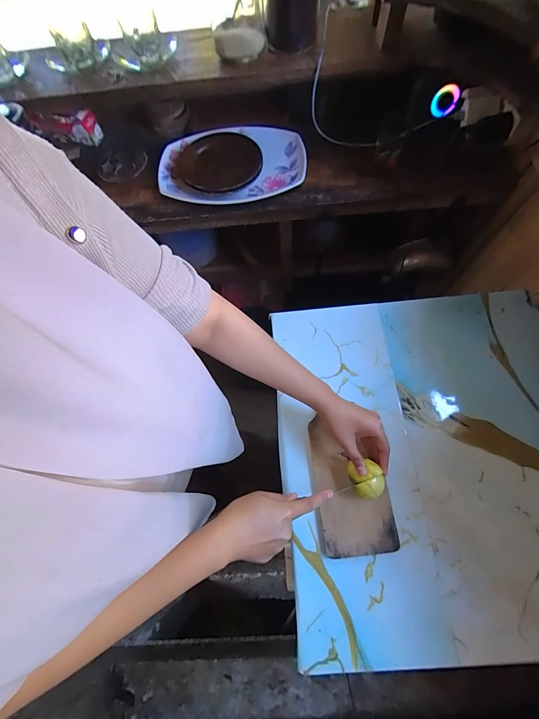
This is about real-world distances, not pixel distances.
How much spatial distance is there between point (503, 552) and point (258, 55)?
101.1 centimetres

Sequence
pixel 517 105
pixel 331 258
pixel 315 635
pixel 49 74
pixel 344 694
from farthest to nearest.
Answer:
pixel 331 258 → pixel 49 74 → pixel 517 105 → pixel 344 694 → pixel 315 635

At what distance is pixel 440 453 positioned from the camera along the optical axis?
512 millimetres

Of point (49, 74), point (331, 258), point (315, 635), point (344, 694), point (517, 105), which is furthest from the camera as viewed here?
point (331, 258)

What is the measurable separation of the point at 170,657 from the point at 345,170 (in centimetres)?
103.5

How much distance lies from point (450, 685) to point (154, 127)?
128.0 cm

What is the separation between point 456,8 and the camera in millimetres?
518

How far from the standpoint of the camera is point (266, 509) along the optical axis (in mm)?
377

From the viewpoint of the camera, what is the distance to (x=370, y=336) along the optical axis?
59.5cm

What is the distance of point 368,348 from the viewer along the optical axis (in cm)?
58.7

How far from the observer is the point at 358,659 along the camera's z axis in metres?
0.43

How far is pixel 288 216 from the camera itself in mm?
745

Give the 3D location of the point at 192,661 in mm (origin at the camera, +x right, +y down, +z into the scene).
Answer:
(-128, 504, 509)

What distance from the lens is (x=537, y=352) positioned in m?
0.56

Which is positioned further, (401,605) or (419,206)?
(419,206)

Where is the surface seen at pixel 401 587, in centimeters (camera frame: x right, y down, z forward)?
(19.4, 33.7, 45.1)

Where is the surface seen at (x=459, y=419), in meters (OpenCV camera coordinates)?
(0.329, 0.104, 0.529)

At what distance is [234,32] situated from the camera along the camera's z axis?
630mm

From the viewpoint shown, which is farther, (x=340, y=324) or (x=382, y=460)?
(x=340, y=324)

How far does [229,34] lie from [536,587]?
112.7cm

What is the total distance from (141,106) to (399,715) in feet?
4.28

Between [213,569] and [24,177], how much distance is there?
1.248 feet

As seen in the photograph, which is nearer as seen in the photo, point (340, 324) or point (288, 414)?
point (288, 414)
